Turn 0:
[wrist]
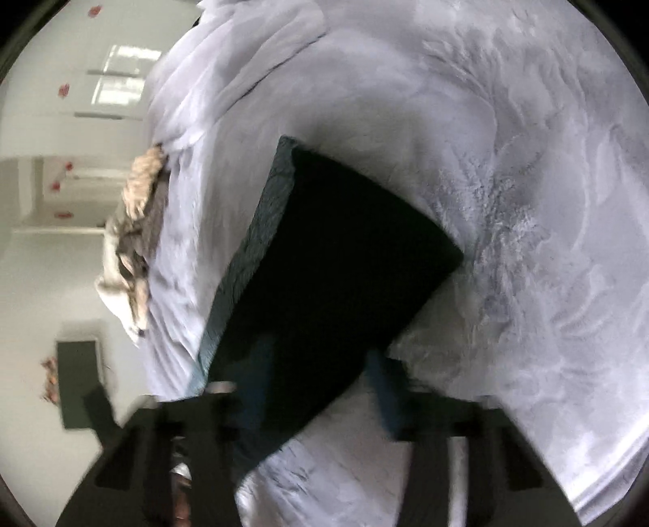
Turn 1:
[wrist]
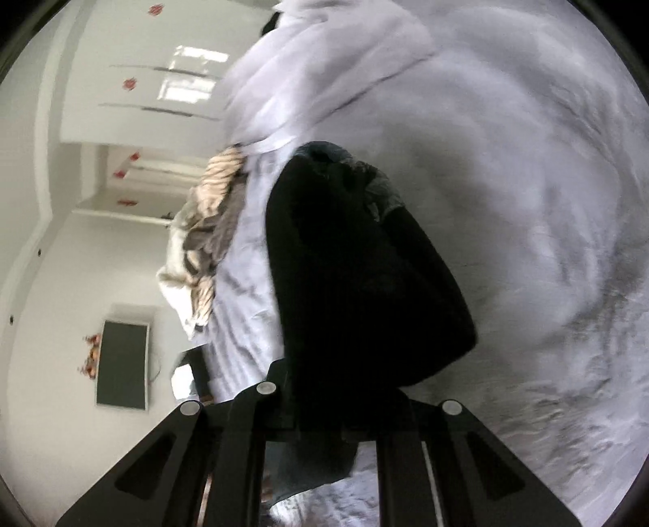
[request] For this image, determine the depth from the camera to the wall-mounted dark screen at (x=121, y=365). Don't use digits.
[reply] Forty-eight inches.
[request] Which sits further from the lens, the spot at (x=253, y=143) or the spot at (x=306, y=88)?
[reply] The spot at (x=253, y=143).
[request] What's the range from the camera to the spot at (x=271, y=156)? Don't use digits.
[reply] Eighteen inches.
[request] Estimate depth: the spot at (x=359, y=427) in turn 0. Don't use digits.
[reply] Five inches.
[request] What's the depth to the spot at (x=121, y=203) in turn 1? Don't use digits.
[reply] Seventy-seven inches.
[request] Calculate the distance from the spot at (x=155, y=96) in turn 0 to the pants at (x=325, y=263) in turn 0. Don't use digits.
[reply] Twenty-four inches.
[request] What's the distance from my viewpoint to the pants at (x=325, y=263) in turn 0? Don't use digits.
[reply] Six inches.
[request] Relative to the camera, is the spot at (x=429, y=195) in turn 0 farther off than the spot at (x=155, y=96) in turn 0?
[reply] No.
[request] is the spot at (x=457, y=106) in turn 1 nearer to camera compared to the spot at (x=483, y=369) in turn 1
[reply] No.
